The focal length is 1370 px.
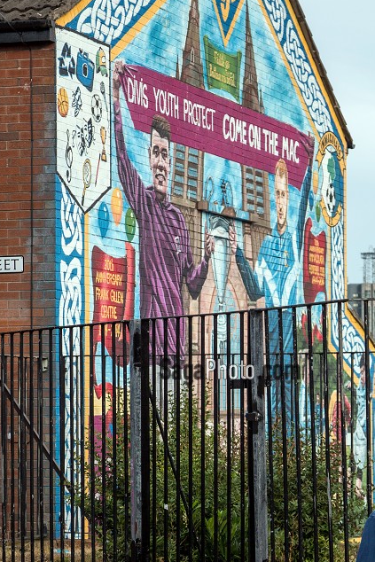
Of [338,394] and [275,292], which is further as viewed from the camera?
[275,292]

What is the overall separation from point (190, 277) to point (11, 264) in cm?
311

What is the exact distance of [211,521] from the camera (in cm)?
840

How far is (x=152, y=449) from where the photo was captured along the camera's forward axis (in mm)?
8678

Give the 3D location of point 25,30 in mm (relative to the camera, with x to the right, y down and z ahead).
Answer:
(-1569, -2420, 13564)

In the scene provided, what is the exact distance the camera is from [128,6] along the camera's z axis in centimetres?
1490

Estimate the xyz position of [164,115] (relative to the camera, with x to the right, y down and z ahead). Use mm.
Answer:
(-256, -1854, 15624)

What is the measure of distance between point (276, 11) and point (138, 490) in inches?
453

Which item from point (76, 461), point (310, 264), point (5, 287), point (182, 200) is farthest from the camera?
point (310, 264)

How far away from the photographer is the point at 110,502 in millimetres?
9286

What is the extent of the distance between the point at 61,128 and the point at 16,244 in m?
1.22

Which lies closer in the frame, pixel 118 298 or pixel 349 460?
pixel 349 460

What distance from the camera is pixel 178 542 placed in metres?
8.46

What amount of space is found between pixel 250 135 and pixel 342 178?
10.1ft

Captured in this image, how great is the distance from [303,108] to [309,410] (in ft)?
39.6

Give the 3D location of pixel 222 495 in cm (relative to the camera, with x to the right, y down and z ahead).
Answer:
(22, 136, 863)

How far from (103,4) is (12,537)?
6709 millimetres

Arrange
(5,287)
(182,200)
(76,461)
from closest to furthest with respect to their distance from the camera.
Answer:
(76,461) < (5,287) < (182,200)

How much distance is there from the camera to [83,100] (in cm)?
1398

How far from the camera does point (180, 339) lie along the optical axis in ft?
27.8

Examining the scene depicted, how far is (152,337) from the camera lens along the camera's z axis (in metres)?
8.60

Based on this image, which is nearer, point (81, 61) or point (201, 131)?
point (81, 61)

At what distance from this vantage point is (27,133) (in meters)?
13.6
